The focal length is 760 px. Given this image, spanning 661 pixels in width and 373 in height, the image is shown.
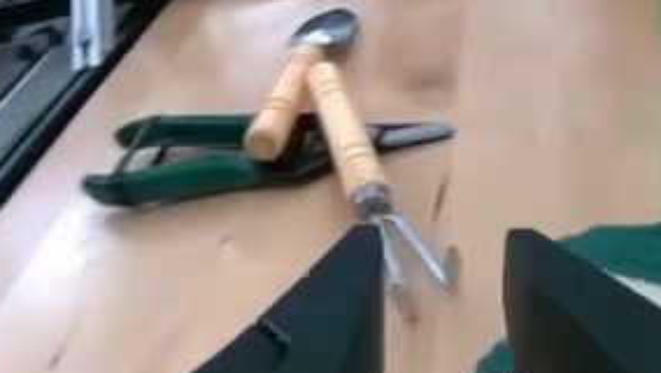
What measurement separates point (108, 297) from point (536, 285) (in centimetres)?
24.8

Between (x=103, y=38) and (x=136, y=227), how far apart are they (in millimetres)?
221

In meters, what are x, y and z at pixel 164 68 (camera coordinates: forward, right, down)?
(0.473, -0.102, -0.073)

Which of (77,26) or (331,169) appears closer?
(331,169)

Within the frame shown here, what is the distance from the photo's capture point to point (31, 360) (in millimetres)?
291

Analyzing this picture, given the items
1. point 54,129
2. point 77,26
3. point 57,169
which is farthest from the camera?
point 77,26

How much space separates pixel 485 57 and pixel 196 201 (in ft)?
0.504

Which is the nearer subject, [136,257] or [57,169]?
[136,257]

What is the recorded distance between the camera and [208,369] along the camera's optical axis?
6.8 centimetres

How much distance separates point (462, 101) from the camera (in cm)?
33.9

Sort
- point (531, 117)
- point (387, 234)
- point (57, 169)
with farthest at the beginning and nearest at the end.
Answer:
point (57, 169)
point (531, 117)
point (387, 234)

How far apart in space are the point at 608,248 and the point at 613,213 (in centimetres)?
2.5

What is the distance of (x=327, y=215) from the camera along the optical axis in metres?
0.304

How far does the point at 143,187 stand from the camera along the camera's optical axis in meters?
0.339

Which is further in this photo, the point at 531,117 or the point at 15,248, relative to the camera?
the point at 15,248

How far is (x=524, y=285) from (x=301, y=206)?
225 mm

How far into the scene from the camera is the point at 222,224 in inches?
12.60

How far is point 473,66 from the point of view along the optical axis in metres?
0.360

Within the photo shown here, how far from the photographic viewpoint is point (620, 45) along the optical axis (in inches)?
13.22

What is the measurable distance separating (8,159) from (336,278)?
0.391 metres

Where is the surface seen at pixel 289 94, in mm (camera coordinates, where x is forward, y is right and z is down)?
(345, -18, -42)

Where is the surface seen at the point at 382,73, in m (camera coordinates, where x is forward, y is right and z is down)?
(0.381, 0.027, -0.058)

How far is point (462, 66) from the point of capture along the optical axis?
1.192ft
